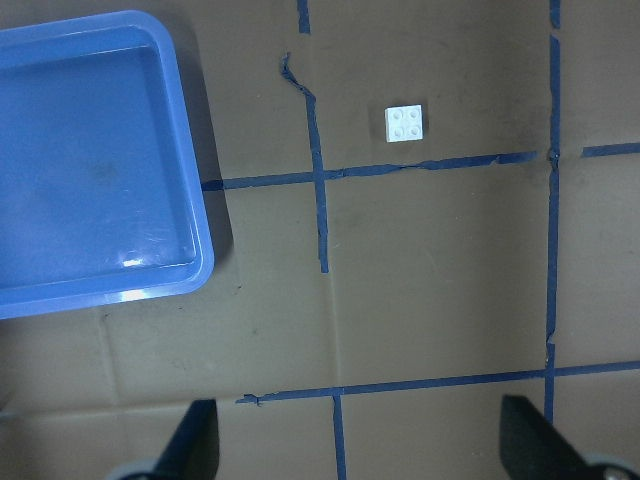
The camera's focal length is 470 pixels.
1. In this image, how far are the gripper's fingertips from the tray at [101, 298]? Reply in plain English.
Estimated at 38.6 cm.
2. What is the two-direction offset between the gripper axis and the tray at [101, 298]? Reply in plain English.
It's 23.4 cm to the left and 3.5 cm down in the gripper's frame.
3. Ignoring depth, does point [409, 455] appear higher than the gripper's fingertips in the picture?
No.
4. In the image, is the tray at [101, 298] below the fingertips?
No.
